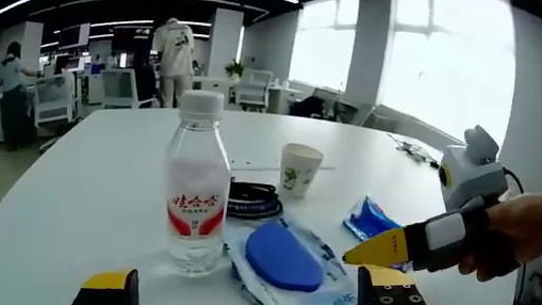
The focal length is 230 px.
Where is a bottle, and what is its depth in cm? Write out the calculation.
Location: (199, 169)
Edges: (167, 182), (229, 182)
Apparent size = 229 - 167 = 62 px
Real size ≈ 4.7 cm
Distance = focal length × real size / apparent size = 230 × 4.7 / 62 = 17.4 cm
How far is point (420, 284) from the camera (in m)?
0.213
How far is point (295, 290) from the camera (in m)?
0.209
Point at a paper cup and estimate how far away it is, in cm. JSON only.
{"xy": [300, 160], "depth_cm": 35.2}
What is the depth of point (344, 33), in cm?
277.9
